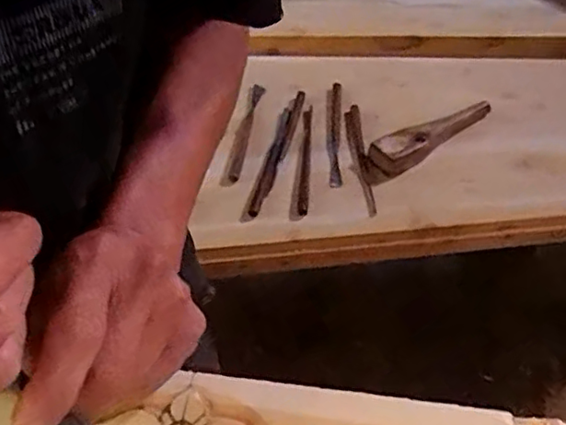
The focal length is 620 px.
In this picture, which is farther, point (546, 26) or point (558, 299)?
point (558, 299)

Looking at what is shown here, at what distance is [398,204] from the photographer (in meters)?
1.05

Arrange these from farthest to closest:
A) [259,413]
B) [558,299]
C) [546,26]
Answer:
[558,299]
[546,26]
[259,413]

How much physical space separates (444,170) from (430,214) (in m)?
0.14

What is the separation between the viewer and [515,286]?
1784mm

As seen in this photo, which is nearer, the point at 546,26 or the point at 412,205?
the point at 412,205

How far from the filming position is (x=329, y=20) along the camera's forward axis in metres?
1.68

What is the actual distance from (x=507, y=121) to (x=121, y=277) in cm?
115.8

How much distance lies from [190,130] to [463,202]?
0.77 meters

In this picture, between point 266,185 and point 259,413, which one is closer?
point 259,413

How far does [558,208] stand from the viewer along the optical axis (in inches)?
43.10

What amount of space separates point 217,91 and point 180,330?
0.21 m

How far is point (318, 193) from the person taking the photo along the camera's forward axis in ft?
3.47

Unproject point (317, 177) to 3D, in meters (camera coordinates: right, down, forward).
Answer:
(0.060, -0.061, 1.079)

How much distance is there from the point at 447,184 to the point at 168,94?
2.601 ft

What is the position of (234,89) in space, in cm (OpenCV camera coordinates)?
(-3.7, -9.3, 47.3)

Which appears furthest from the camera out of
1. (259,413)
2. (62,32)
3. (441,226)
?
(441,226)

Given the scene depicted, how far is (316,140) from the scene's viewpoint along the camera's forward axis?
114.4 centimetres

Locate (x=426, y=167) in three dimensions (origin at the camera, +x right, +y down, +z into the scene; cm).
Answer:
(26.8, -8.4, 114.5)

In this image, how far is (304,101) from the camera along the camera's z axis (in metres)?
1.20

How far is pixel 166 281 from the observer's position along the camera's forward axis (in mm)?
300

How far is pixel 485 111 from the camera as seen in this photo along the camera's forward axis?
3.834ft

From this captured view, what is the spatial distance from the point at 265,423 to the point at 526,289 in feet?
5.48
